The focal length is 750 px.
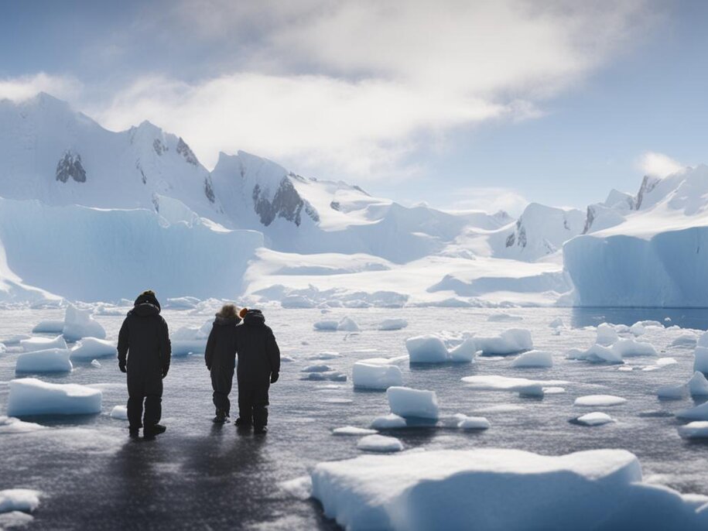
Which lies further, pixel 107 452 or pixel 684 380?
pixel 684 380

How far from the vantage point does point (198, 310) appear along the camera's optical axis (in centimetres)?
5021

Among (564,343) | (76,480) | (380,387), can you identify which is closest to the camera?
(76,480)

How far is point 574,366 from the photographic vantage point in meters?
17.2

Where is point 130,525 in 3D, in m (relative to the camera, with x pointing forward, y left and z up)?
(4.98, 1.49, -1.73)

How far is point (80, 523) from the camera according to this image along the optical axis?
504 centimetres

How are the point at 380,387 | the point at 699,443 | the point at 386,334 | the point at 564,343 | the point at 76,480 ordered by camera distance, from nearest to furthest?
the point at 76,480, the point at 699,443, the point at 380,387, the point at 564,343, the point at 386,334

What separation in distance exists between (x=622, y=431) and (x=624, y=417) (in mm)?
1150

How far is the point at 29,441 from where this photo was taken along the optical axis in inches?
313

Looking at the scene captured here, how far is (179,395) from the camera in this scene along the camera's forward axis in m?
12.0

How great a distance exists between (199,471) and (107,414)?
3.94 meters

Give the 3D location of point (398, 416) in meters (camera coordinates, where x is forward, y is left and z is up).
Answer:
(9.25, -0.54, -1.87)

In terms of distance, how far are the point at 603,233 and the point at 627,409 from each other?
49539 millimetres

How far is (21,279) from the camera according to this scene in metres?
59.2

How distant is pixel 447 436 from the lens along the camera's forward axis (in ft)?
27.6

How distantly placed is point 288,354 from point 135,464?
525 inches

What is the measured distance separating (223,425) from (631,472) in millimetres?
5189

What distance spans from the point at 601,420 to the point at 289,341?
53.3ft

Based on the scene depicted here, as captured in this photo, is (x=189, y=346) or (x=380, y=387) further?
(x=189, y=346)

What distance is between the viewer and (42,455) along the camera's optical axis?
724cm

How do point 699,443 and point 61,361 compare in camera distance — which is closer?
point 699,443

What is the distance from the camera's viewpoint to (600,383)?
1387 cm

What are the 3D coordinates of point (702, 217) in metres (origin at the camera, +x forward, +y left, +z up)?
(66.05, -30.68, 4.25)
